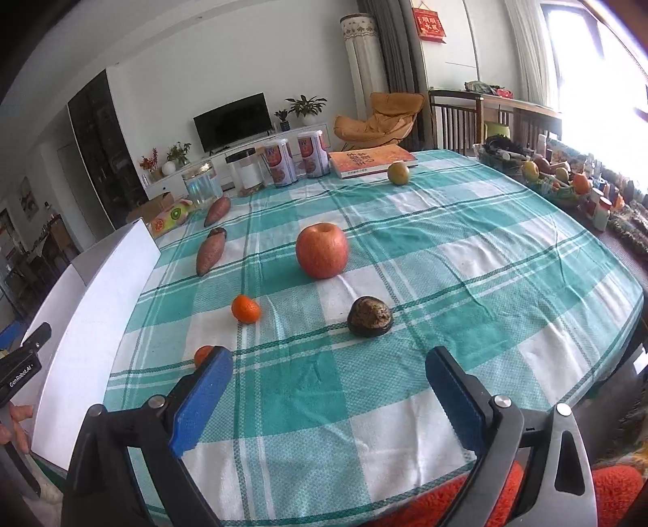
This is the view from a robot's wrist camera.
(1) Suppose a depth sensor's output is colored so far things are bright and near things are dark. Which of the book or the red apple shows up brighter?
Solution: the book
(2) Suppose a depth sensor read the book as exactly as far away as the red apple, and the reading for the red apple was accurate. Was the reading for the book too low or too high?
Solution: too low
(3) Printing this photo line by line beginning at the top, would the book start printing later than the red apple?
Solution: no
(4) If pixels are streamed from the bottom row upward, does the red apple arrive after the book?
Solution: no
